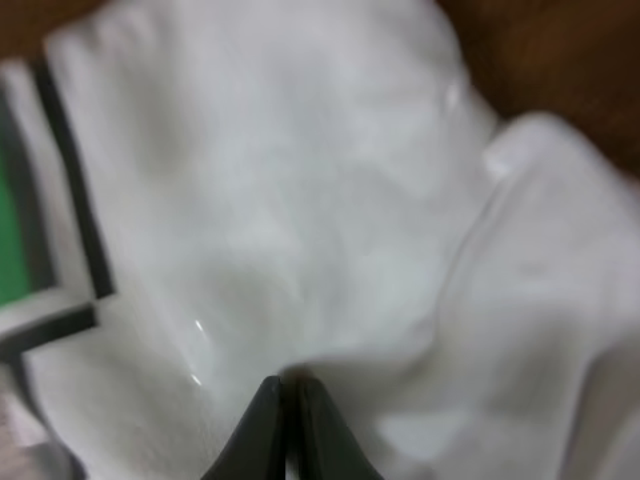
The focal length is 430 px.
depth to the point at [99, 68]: 10.1 centimetres
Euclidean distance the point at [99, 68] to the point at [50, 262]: 4.8 centimetres
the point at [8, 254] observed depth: 9.8 centimetres
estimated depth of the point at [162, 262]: 10.0 centimetres
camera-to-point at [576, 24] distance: 13.1 centimetres
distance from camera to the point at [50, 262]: 9.9 centimetres
